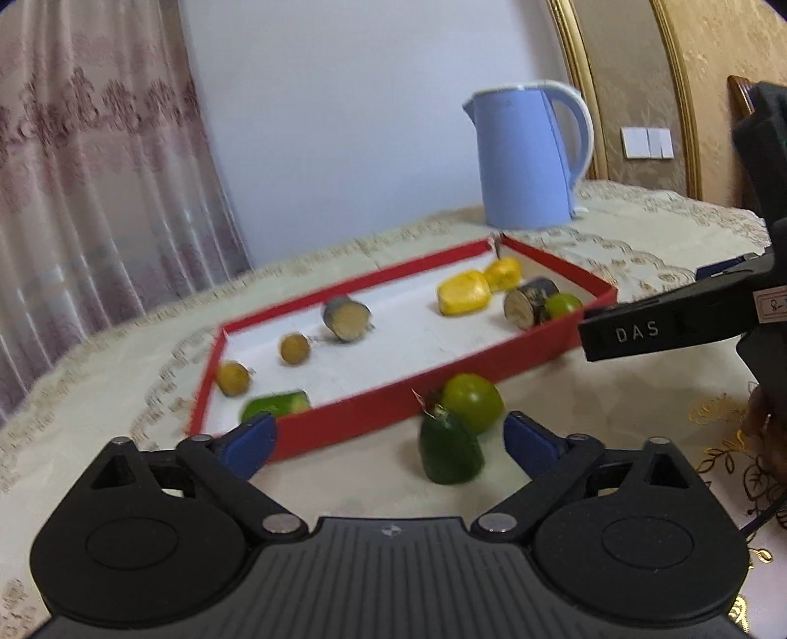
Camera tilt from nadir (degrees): 64
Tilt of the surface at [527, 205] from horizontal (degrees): 82
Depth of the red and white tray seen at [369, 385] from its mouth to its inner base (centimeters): 3.2
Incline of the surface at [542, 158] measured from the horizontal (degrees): 85
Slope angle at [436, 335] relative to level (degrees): 2
